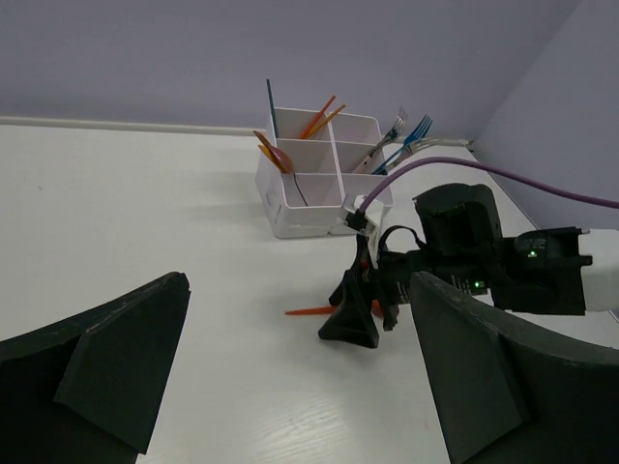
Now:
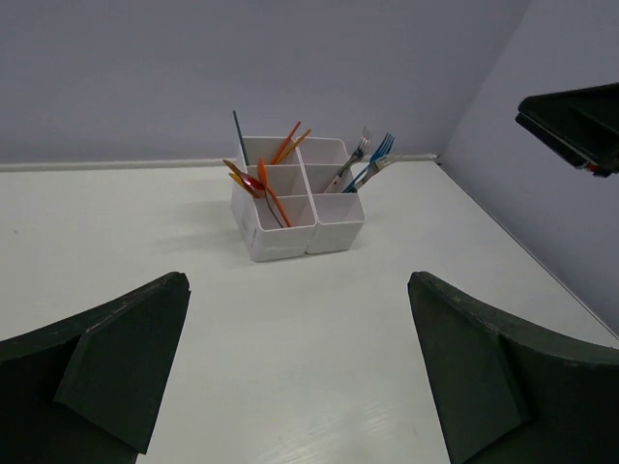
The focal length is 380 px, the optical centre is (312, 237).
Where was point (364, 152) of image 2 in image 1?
[398, 133]
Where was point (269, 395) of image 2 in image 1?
[283, 376]
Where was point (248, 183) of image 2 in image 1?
[276, 156]
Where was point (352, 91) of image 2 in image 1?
[391, 66]
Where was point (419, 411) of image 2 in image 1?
[433, 405]
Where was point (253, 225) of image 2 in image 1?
[279, 201]
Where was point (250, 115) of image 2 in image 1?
[283, 85]
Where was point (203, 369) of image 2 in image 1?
[219, 343]
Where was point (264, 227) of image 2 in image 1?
[289, 204]
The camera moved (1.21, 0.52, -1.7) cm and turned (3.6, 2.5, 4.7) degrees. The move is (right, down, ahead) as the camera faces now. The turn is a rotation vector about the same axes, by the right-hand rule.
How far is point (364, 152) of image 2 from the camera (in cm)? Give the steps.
Match in image 1: (398, 133)
Lens distortion: small
Corrected for the turn = (398, 133) rotated by (-3.6, -2.5, -4.7) degrees = (372, 153)
Parallax in x = 372 - 364 = 8 px, too small to triangulate
Depth ~ 64.7 cm
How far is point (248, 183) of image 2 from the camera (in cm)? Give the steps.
Match in image 1: (276, 156)
Lens distortion: small
Corrected for the turn = (276, 156) rotated by (-3.6, -2.5, -4.7) degrees = (254, 184)
Parallax in x = 254 - 248 = 6 px, too small to triangulate
Depth ~ 53.1 cm
